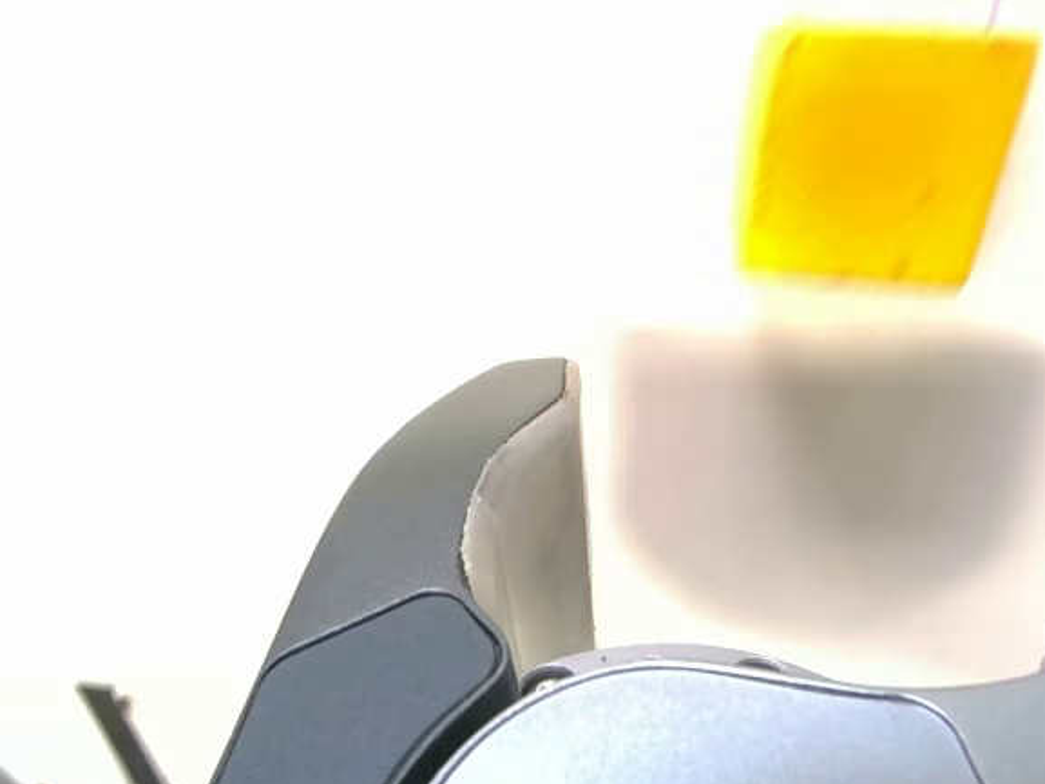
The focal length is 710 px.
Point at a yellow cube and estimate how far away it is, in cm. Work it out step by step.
Position in the image: (879, 127)
Edge pixels: (746, 140), (1002, 165)
Size in the image = sqrt((1002 - 746)^2 + (165 - 140)^2) = 257 px
Physical size ≈ 4.1 cm
Depth = focal length * physical size / size in the image = 710 * 4.1 / 257 = 11.3 cm
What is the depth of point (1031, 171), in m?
0.148
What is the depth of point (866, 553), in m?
0.197
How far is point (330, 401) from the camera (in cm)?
20.3
